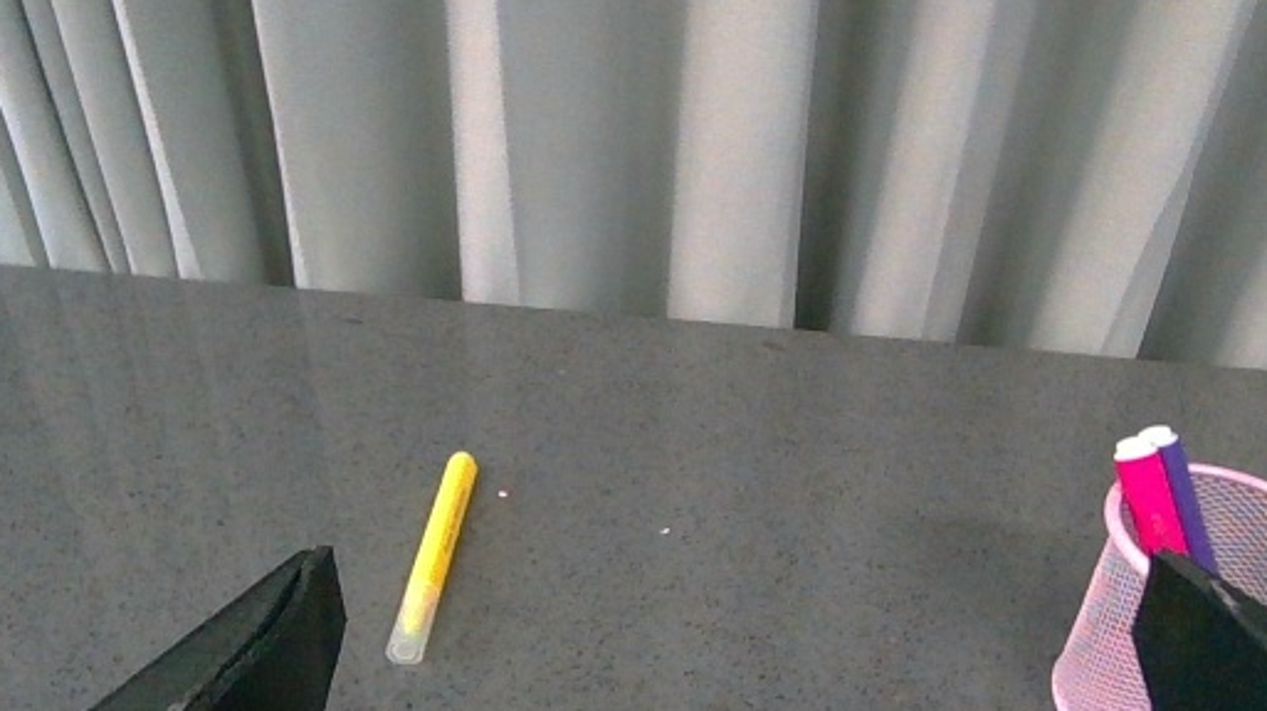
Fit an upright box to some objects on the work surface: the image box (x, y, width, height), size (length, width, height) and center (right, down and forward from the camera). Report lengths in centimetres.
1. yellow marker: [385, 452, 92, 212]; [12.4, 1.6, 1.6]; [-9.2, 9.2, 45.9] cm

